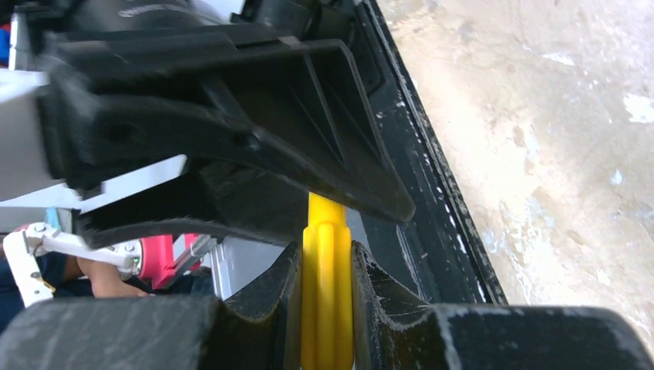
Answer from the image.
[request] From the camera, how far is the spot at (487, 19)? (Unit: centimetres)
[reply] That's 30.5 cm.
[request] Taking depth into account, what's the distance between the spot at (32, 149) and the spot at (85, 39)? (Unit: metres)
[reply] roughly 0.043 m
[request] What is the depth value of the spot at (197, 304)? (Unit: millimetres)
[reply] Maybe 37 mm.
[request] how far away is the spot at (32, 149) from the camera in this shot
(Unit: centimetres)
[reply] Estimated at 10.4 cm.
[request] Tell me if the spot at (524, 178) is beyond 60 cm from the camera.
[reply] nope
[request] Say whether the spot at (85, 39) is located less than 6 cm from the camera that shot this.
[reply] nope
